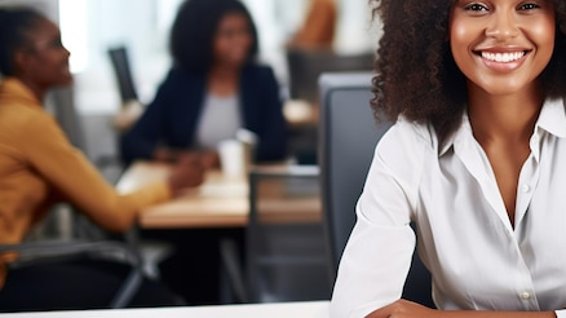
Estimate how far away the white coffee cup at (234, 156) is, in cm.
334.0
